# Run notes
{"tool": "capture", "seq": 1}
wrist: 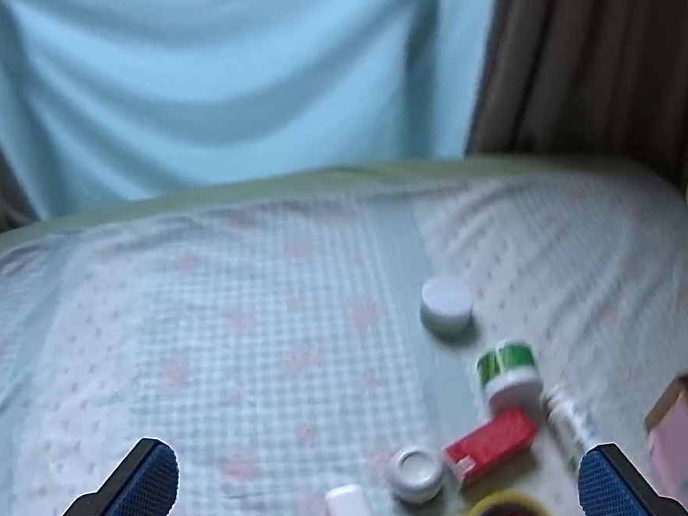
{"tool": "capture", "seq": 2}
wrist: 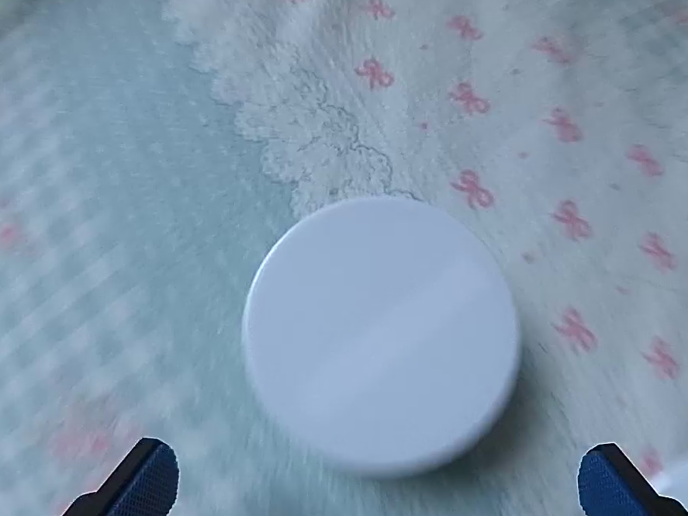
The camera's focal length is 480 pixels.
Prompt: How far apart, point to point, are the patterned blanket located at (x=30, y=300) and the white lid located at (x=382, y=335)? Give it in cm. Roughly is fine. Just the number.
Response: 14

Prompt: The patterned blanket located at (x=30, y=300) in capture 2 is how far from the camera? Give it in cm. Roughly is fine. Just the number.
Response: 15

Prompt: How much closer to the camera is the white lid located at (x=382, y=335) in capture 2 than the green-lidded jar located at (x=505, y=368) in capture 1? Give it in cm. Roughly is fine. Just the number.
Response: 41

